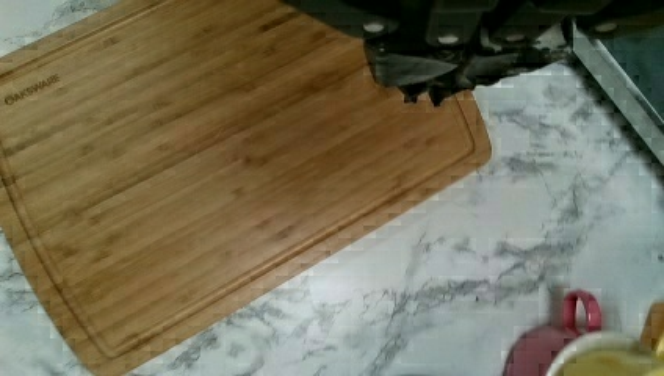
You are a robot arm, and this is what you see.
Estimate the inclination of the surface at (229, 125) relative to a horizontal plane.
2°
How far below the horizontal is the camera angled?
82°
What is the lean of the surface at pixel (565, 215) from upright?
90°
